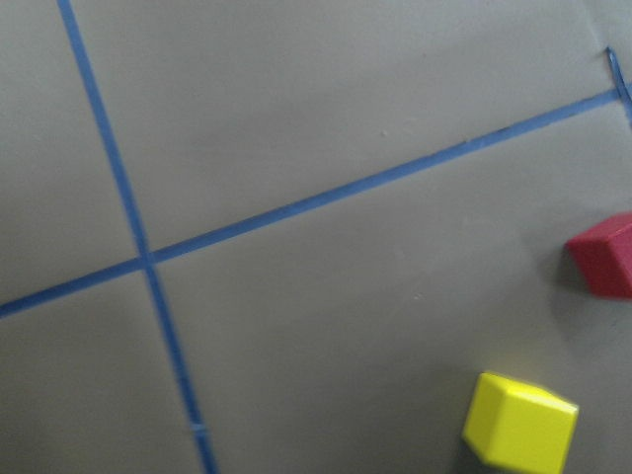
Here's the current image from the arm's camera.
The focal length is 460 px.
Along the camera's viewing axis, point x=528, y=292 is 36 cm out.
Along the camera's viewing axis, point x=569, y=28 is 37 cm out.
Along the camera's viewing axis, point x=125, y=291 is 35 cm out.
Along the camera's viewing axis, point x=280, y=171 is 36 cm out.
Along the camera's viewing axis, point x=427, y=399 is 35 cm out.
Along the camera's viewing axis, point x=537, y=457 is 30 cm out.
